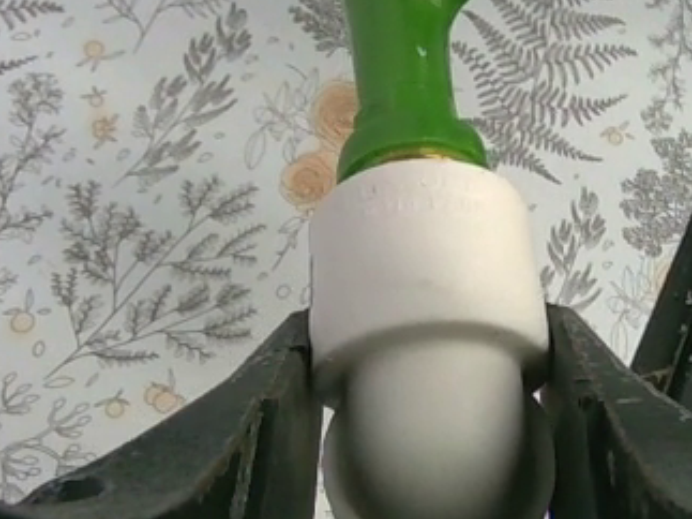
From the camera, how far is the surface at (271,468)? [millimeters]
92 mm.
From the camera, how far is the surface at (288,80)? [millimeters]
422 mm.
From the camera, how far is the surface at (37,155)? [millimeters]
399 mm.
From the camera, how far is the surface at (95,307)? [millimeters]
381 mm.
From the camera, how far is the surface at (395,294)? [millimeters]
119 mm.
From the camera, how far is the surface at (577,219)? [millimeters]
416 mm.
